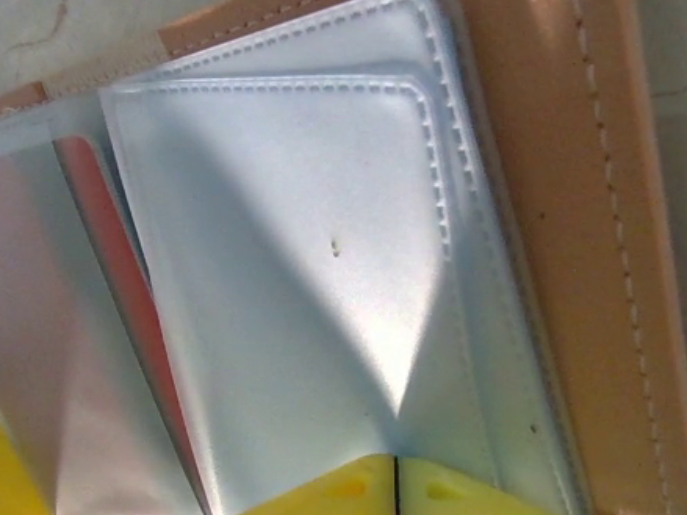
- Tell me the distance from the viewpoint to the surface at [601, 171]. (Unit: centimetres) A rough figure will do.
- 6 cm
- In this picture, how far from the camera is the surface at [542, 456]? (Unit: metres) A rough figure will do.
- 0.08 m
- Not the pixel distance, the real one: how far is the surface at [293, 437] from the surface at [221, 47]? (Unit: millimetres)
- 61 mm
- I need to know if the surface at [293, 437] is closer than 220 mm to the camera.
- yep
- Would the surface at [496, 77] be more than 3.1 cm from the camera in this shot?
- yep
